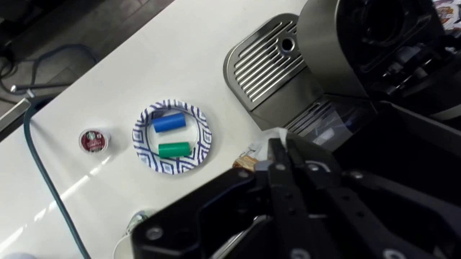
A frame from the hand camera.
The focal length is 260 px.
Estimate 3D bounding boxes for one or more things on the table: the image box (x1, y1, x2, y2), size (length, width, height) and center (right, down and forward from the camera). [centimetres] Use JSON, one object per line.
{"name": "patterned paper bowl", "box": [132, 99, 212, 174], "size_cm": [14.7, 14.6, 3.6], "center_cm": [-11.6, 1.4, 53.4]}

